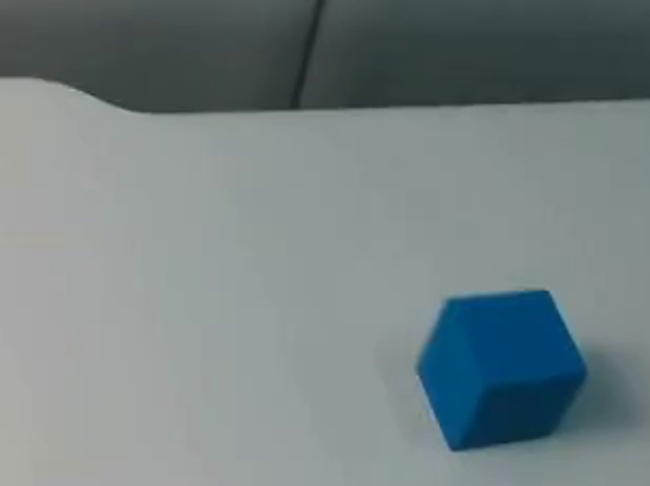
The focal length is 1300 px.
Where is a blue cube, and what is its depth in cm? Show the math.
Position in the image: (502, 366)
Edges: (422, 380), (581, 354)
Apparent span = √((581 - 422)² + (380 - 354)²) = 161 px
True span ≈ 7.2 cm
Distance = focal length · true span / apparent span = 1300 · 7.2 / 161 = 58.1 cm
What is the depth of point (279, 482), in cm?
53.3
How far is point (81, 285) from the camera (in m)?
0.580
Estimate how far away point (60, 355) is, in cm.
55.0
